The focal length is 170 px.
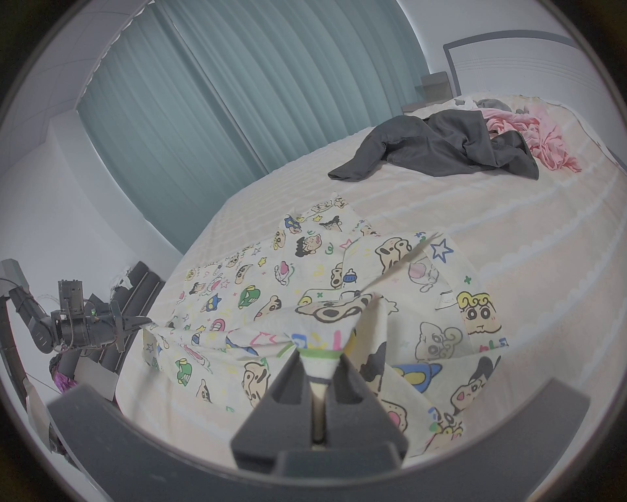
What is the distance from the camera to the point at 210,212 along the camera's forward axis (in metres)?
1.644

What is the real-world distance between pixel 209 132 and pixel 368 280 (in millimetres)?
1697

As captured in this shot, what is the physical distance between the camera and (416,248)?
0.584 ft

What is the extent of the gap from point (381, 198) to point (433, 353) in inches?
10.80

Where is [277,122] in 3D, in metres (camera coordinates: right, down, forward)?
(-0.280, -1.019, 1.126)

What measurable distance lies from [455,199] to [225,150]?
5.359 feet

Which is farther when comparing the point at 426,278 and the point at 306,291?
the point at 306,291

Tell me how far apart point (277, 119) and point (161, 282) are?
2118mm

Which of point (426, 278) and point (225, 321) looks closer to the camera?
point (426, 278)

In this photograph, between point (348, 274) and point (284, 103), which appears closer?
point (348, 274)

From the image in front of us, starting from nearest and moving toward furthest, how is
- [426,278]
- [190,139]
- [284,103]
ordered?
[426,278]
[284,103]
[190,139]

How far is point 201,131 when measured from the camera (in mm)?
1104

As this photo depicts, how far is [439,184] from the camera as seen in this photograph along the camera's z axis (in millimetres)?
257

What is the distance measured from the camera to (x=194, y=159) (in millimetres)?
1266

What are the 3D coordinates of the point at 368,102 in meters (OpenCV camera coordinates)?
(0.445, -1.188, 1.041)

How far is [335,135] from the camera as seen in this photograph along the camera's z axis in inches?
47.81

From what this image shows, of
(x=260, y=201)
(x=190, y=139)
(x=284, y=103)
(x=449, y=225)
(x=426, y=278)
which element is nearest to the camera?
(x=426, y=278)

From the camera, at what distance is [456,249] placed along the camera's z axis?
5.54 inches

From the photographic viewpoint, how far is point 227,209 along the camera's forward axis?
98.2cm

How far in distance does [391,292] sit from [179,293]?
595mm

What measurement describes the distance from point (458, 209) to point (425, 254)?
0.116 meters

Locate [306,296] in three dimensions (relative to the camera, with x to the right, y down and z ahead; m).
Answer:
(-0.008, 0.057, 0.208)

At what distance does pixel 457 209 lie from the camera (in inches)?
7.99
